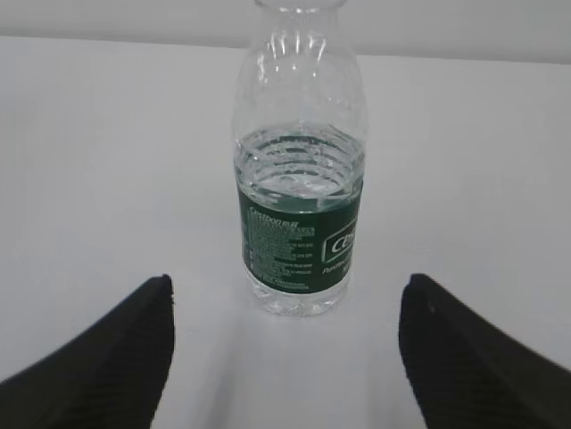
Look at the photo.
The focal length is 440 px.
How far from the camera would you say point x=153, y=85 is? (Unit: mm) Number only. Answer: 447
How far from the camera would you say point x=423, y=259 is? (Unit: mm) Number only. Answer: 268
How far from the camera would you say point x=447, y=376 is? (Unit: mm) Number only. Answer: 90
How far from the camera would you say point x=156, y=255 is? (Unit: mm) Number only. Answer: 272
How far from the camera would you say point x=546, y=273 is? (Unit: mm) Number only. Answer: 259
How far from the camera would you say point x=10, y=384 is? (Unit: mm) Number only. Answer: 70
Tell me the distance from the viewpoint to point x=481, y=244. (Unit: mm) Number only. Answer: 277
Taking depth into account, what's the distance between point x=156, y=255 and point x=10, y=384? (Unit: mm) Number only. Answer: 206
